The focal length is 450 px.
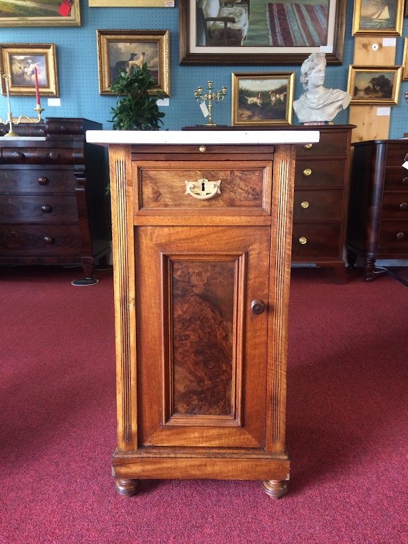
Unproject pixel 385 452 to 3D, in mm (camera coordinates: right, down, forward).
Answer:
(624, 620, 1551)

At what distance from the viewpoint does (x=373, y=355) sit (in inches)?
91.8

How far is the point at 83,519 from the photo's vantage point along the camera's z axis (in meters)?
1.25

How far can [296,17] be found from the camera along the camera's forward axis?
375 centimetres

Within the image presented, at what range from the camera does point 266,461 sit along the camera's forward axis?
132cm

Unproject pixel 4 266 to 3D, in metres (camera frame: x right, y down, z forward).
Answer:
(-1.83, -0.05, 4.13)

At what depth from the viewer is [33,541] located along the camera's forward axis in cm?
117

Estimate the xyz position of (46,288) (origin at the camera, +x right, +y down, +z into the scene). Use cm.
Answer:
(-124, 13, 354)

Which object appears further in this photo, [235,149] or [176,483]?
[176,483]

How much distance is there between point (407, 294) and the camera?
336 cm

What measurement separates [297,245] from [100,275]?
1686 mm

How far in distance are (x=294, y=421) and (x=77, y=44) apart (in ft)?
11.7

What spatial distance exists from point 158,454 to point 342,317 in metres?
1.87

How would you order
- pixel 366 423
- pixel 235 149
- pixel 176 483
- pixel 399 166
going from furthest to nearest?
pixel 399 166
pixel 366 423
pixel 176 483
pixel 235 149

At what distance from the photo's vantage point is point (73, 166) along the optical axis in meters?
3.46

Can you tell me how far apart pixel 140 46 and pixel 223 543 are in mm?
3762

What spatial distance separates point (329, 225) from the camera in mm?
3523

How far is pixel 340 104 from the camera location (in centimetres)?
358

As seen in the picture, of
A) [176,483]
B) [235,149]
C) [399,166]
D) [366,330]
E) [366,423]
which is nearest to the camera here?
[235,149]

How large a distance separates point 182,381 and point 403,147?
9.58 ft

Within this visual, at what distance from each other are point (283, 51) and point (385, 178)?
1.38 metres

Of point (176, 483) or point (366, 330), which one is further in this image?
point (366, 330)

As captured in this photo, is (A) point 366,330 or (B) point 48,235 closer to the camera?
(A) point 366,330
